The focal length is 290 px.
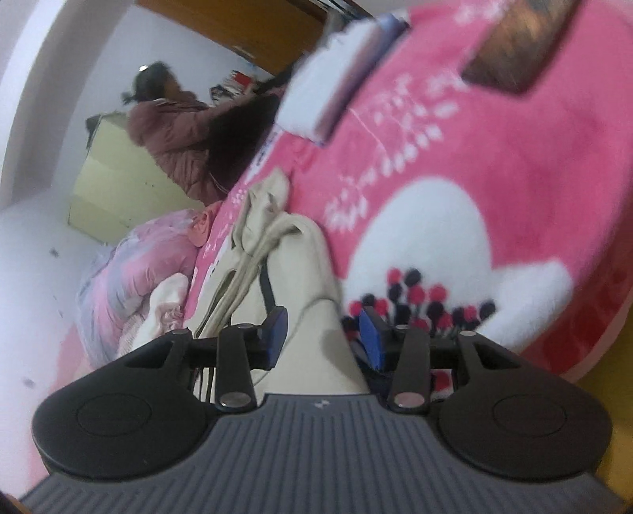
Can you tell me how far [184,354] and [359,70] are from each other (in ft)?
1.38

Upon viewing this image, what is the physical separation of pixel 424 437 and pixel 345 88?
1.394 ft

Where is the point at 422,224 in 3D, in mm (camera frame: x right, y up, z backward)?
(62, 13, -174)

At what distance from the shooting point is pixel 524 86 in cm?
13.7

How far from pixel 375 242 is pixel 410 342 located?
121 mm

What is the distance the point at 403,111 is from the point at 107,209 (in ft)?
8.64

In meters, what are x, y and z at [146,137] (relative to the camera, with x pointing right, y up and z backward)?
(-0.703, 0.438, -0.979)

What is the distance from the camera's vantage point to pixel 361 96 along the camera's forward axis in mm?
363

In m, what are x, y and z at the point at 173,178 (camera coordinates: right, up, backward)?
(-0.637, 0.289, -1.136)

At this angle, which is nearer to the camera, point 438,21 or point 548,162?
point 548,162

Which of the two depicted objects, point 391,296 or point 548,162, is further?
point 391,296

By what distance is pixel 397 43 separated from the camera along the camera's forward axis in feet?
1.13

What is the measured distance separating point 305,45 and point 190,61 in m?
1.01

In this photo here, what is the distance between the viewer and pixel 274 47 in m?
1.99

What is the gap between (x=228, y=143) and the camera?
0.95m

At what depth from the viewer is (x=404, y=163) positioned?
21.3 centimetres

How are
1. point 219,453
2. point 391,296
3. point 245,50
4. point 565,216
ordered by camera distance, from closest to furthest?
point 219,453 → point 565,216 → point 391,296 → point 245,50

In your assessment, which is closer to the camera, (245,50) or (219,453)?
(219,453)

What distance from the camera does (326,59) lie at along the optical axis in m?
0.48

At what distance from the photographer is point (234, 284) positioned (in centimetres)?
38.3

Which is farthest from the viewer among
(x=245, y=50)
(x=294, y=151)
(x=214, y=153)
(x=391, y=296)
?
(x=245, y=50)

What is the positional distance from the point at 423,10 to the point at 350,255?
15.47 inches

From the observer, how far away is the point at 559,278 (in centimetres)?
10.0
